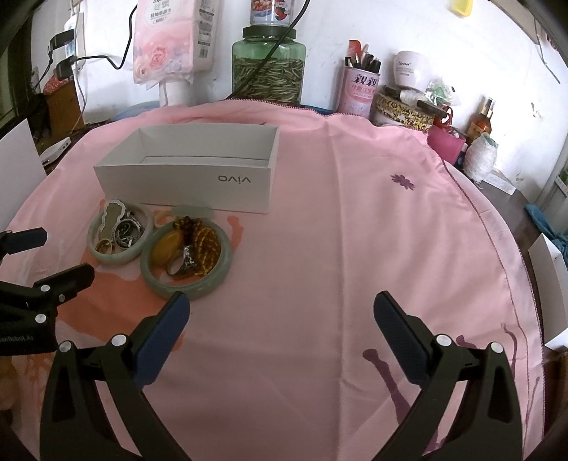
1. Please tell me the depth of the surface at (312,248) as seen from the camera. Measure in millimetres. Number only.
169
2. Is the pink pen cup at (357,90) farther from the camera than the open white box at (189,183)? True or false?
True
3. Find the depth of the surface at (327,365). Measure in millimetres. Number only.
110
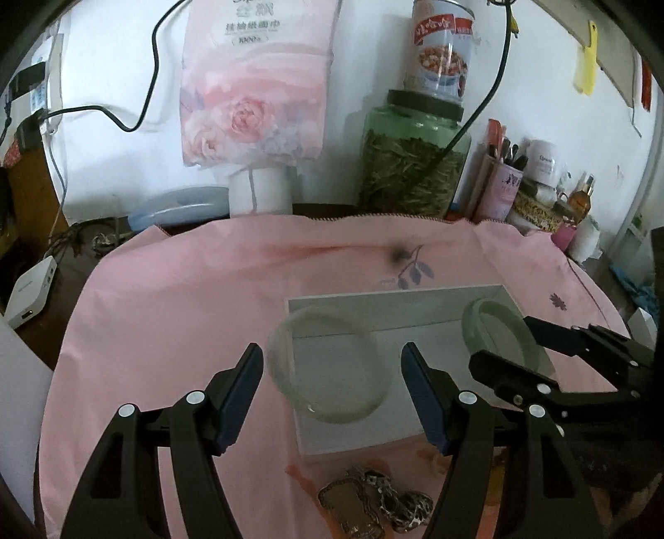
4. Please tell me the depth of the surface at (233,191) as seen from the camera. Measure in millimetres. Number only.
235
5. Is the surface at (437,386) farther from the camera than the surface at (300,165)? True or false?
False
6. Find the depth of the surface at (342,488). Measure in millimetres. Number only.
111
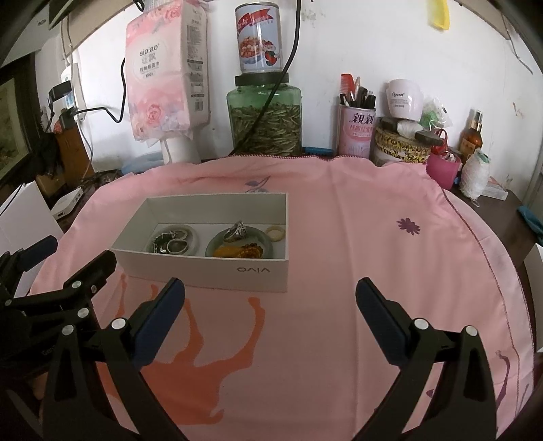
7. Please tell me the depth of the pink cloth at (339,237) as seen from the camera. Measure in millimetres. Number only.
227
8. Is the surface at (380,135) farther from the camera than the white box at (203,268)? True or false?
True
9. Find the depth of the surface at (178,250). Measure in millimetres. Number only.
211
